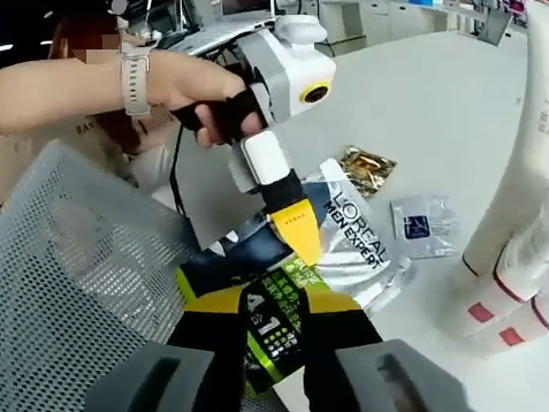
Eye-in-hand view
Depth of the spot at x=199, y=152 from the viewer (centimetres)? about 34.5cm
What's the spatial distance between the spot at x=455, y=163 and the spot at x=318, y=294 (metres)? about 0.229m
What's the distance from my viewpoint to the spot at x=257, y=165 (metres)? about 0.146m
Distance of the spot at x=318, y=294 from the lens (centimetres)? about 10.4cm
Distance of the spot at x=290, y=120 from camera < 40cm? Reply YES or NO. YES
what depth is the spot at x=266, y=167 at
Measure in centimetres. about 14.6cm
